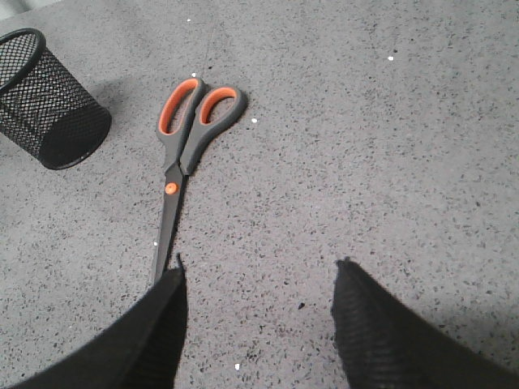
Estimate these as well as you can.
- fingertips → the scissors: 24 cm.
